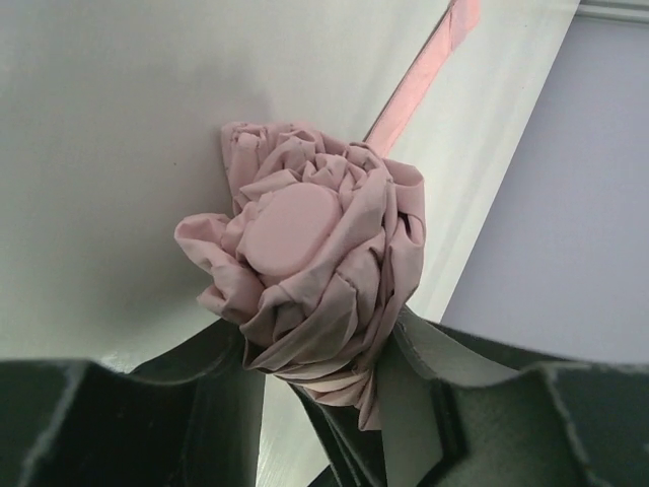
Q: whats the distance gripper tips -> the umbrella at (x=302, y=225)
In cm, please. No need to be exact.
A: 5
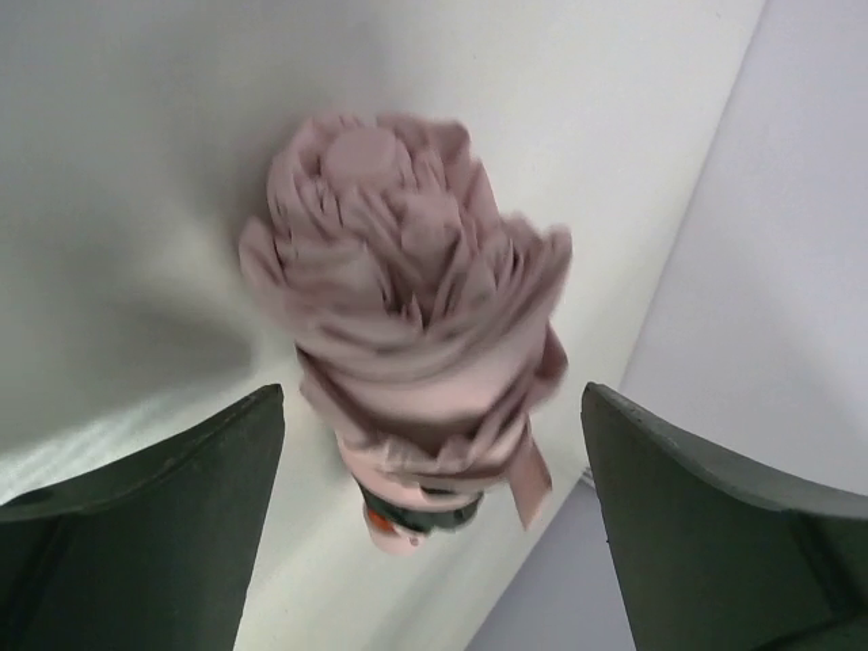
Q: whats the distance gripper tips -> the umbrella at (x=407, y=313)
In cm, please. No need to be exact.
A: 4
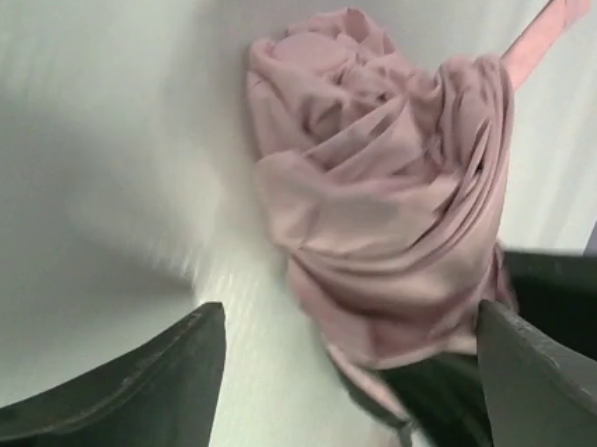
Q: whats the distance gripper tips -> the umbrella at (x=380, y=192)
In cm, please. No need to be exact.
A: 3
